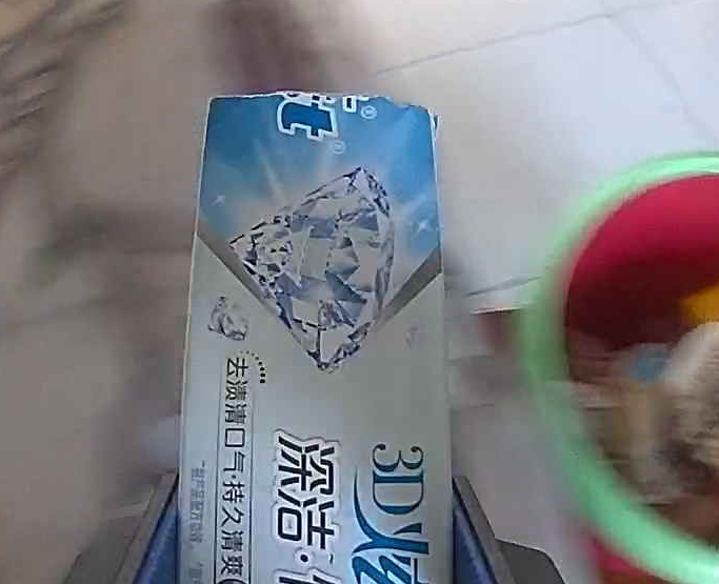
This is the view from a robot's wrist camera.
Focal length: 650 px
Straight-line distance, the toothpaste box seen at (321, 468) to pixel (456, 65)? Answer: 138.7 centimetres
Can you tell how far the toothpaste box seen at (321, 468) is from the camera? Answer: 10.5 centimetres
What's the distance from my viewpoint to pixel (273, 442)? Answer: 10.6 centimetres
